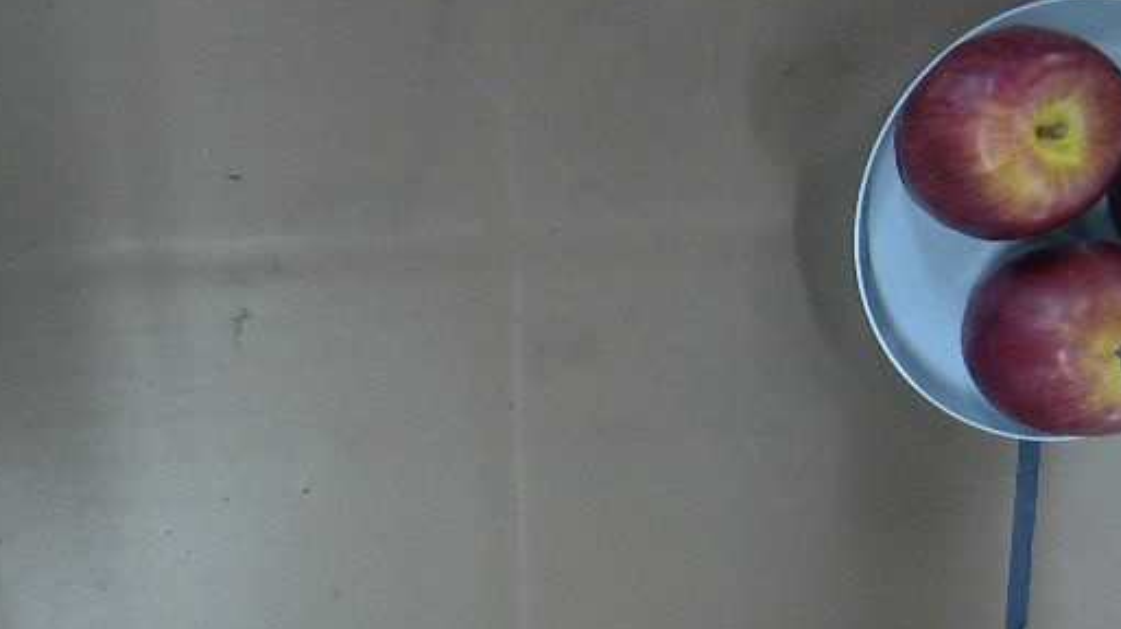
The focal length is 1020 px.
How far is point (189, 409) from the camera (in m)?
0.453
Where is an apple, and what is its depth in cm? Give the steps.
Location: (1015, 127)
Opposite edges: (942, 58), (1090, 206)
Size in pixels = sqrt((1090 - 942)^2 + (206 - 58)^2) = 209 px
Actual size ≈ 7.7 cm
Depth = focal length * actual size / size in pixels = 1020 * 7.7 / 209 = 37.6 cm
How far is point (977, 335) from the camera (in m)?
0.414
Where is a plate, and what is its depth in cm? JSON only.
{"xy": [916, 269], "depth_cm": 43.5}
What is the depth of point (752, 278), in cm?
44.3
